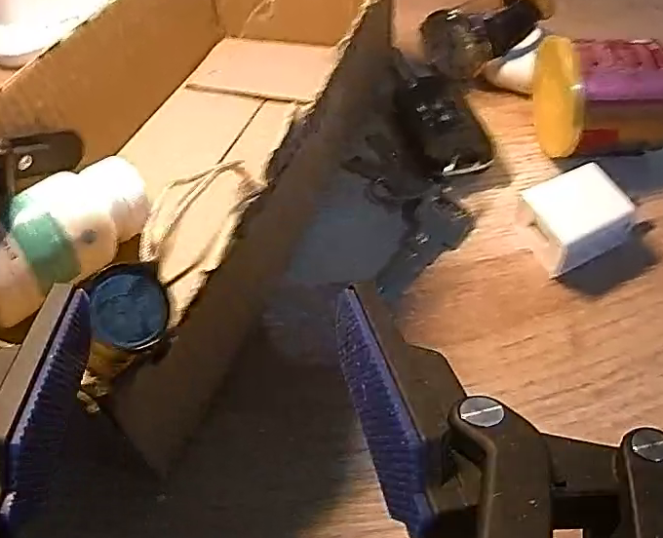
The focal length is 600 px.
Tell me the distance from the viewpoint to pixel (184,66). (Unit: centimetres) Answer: 32.5
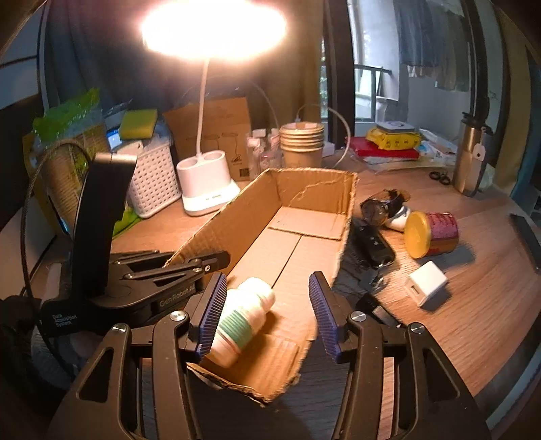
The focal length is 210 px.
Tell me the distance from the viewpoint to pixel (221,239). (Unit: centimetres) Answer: 22.1
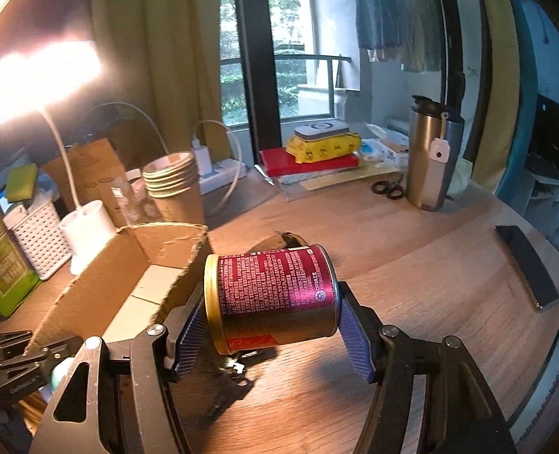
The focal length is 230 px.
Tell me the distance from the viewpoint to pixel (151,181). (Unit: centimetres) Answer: 24.8
